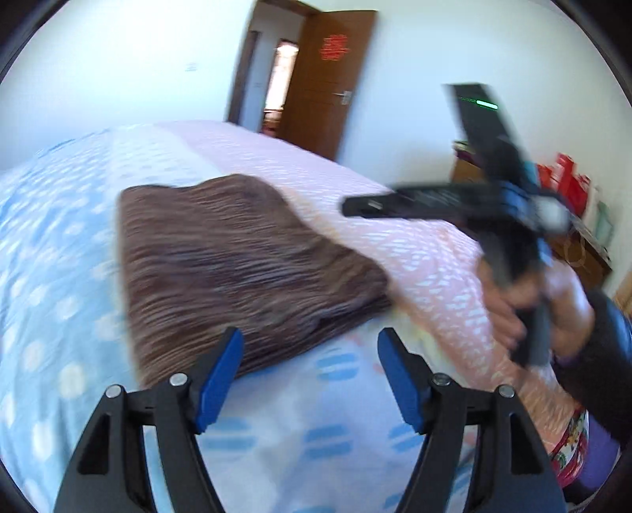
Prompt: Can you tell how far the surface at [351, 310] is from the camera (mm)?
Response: 215 mm

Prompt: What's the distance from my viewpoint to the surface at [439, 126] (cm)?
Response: 151.5 cm

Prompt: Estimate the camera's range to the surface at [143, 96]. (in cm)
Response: 126.8 cm

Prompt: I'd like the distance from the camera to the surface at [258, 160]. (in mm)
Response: 558 mm

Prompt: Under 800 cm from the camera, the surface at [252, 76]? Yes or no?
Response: yes

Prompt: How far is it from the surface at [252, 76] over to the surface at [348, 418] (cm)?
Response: 458.4 cm

